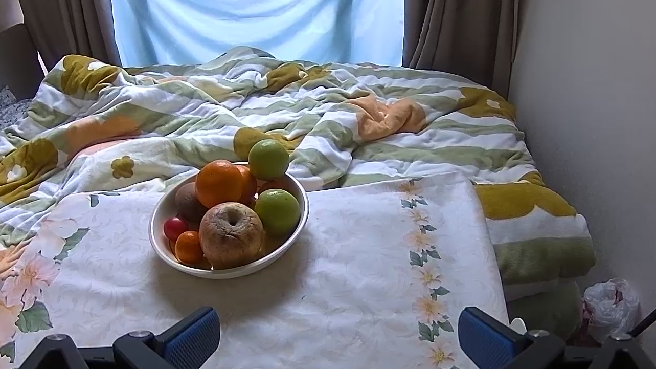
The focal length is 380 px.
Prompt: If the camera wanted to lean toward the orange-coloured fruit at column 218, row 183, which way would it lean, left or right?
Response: left

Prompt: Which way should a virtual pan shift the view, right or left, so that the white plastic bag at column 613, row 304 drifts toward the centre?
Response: right

